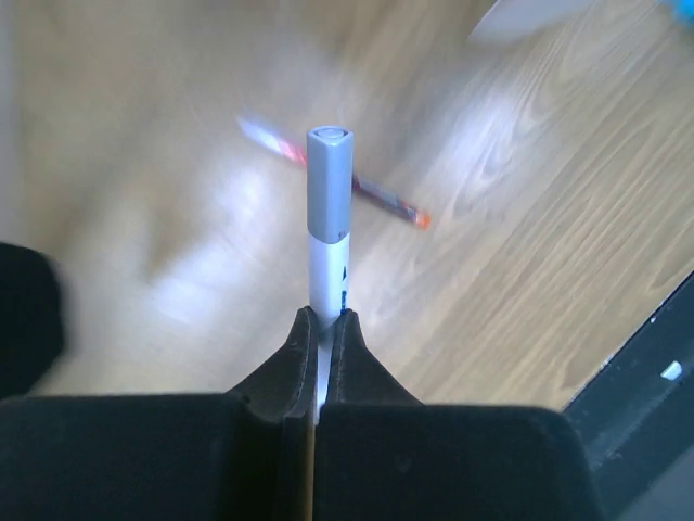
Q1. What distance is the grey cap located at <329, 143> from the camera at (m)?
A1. 0.103 m

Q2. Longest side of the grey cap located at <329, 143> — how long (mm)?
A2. 31 mm

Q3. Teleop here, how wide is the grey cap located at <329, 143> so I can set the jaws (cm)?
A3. 1.1 cm

